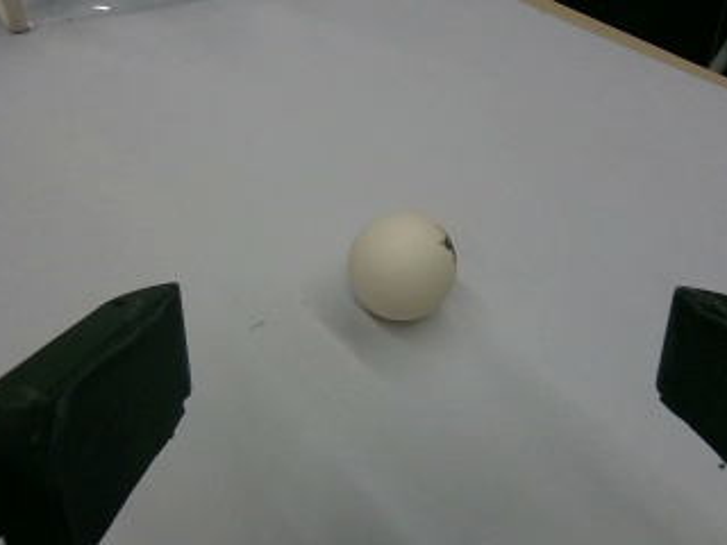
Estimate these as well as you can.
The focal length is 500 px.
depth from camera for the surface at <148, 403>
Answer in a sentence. The surface at <148, 403> has a depth from the camera of 3.0 inches.
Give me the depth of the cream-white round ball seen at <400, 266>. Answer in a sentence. The camera depth at the cream-white round ball seen at <400, 266> is 6.5 inches.
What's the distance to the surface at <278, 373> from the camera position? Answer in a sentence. Seen from the camera, the surface at <278, 373> lies at a depth of 6.6 inches.
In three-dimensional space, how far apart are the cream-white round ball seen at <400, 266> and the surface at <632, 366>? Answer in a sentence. As the crow flies, the cream-white round ball seen at <400, 266> to the surface at <632, 366> is 3.9 inches.
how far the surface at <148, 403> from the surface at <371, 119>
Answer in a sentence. Between the surface at <148, 403> and the surface at <371, 119>, the distance is 9.1 inches.
